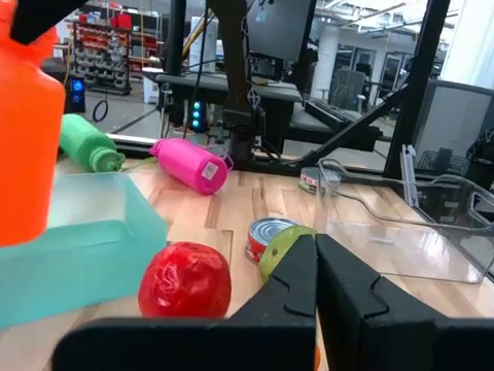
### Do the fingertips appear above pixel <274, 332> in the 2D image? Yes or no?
Yes.

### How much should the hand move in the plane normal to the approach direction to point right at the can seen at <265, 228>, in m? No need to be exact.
The sideways and vertical offset from the gripper's axis to the can seen at <265, 228> is 0.04 m to the left and 0.14 m down.

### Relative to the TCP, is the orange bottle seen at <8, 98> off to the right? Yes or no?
No

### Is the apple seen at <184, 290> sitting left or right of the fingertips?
I'm going with left.

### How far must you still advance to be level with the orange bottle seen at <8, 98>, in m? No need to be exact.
About 0.14 m along the axis.

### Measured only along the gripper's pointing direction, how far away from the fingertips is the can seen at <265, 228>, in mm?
Around 302 mm forward.

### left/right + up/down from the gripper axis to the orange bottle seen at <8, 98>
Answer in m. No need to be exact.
Go 0.21 m to the left and 0.04 m up.

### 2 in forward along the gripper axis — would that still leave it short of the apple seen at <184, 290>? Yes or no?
Yes

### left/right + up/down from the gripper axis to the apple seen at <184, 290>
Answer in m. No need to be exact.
The in-plane displacement from the gripper axis to the apple seen at <184, 290> amounts to 0.09 m to the left and 0.11 m down.

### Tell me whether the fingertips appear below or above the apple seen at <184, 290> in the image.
The fingertips appear above the apple seen at <184, 290> in the image.

